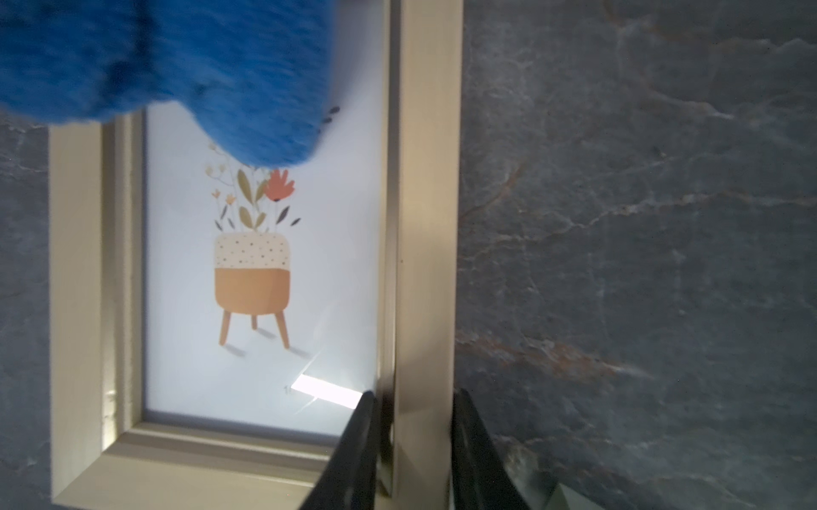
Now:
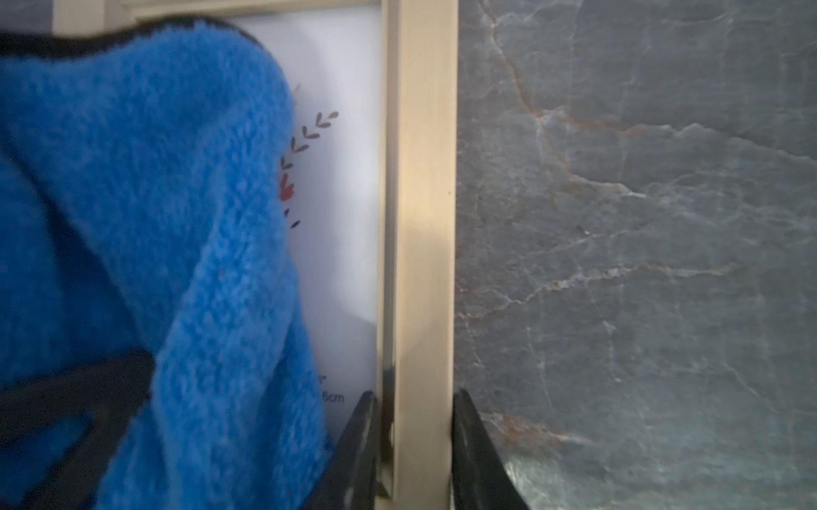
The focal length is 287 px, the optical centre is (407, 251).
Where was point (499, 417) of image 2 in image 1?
[550, 345]
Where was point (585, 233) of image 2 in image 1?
[661, 156]
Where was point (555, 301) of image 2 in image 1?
[622, 227]
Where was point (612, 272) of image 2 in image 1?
[687, 198]
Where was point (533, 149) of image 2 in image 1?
[611, 62]
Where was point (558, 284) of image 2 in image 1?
[626, 209]
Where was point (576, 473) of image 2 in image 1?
[628, 405]
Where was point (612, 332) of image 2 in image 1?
[680, 262]
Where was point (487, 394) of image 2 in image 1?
[539, 320]
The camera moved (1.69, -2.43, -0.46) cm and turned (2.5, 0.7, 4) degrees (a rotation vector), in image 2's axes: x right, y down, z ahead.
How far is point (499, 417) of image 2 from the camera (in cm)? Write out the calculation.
Same point in image 1: (550, 345)
Lens distortion: small, but non-square pixels can throw off triangulation
Depth ≈ 10.0 cm
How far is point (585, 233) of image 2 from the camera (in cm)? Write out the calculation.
Same point in image 1: (661, 156)
Lens distortion: small
Without the rotation = (661, 156) rotated by (-2.5, -0.7, -4) degrees = (645, 154)
Shift in y = 154 - 233 = -79 px
Pixels from centre = 154 - 251 = -97 px
Depth = (focal length × move down - pixels from centre × move ahead) / shift = (287 × (-2.43) - (-97) × (-0.46)) / (-79) = (-697.41 - 44.62) / (-79) = -742.03 / (-79) = 9.4 cm
